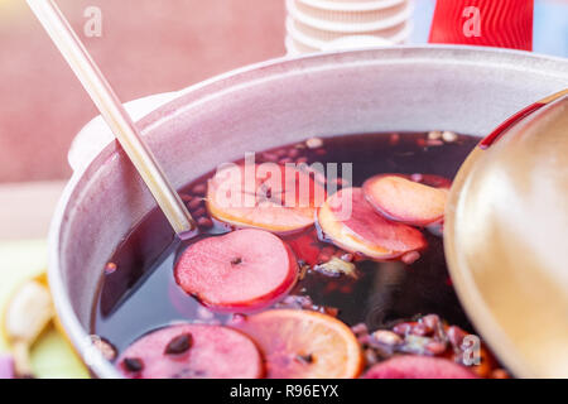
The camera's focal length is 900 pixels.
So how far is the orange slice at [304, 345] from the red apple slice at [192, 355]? 5.6 cm
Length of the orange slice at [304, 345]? 6.5 cm
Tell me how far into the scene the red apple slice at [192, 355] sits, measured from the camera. 44.3 cm
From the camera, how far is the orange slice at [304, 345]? 45.0 cm
